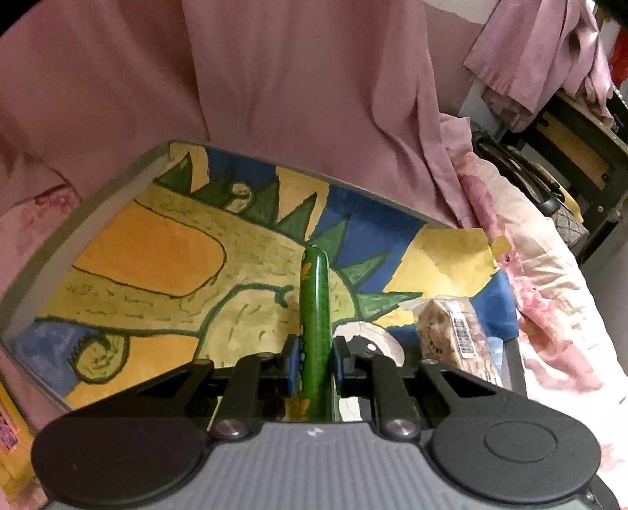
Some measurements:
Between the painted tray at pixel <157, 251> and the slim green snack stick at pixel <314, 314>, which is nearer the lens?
the slim green snack stick
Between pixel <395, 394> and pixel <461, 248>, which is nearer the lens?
pixel <395, 394>
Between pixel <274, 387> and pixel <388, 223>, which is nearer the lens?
pixel <274, 387>
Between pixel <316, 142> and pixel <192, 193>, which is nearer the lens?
pixel <192, 193>
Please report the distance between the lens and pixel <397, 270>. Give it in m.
0.255 m
